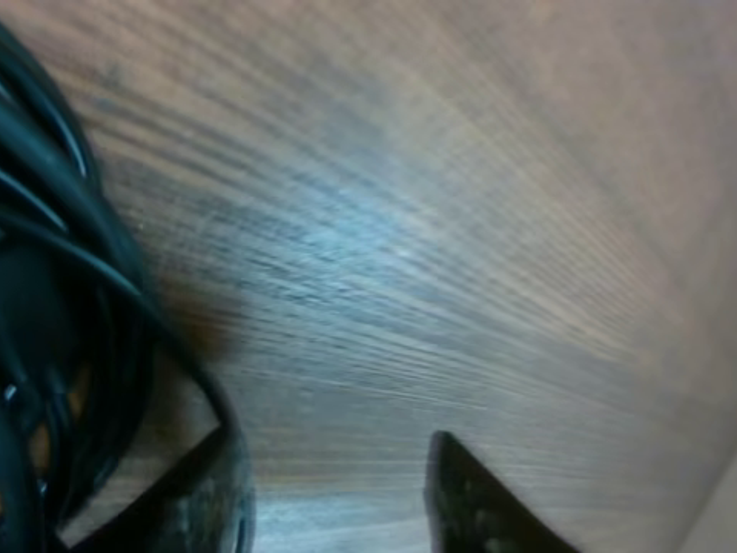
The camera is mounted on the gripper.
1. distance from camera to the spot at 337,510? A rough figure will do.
148 millimeters.
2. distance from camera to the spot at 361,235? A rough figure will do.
113 millimeters.
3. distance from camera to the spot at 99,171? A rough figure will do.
74 millimeters.
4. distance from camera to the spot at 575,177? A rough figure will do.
161 millimeters.
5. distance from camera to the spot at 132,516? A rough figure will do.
59 millimeters.
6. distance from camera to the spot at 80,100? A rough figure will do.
69 millimeters.
